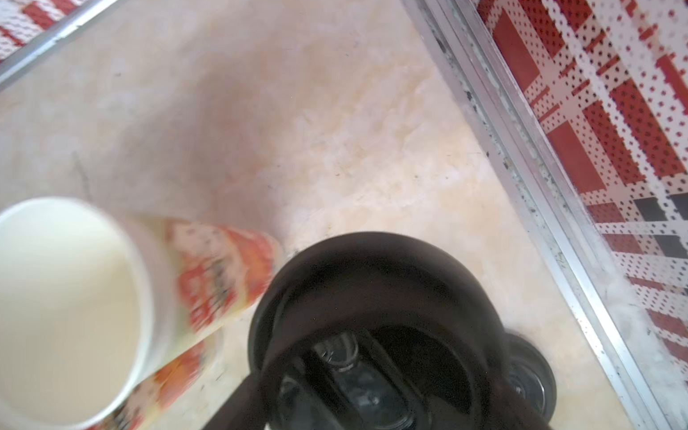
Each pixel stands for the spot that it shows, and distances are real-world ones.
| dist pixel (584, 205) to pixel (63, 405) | 389 millimeters |
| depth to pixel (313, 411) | 93 millimeters |
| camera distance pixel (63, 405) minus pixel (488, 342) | 47 millimeters |
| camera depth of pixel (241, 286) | 209 millimeters |
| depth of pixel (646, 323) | 261 millimeters |
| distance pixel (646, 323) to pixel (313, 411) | 350 millimeters |
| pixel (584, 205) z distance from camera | 274 millimeters |
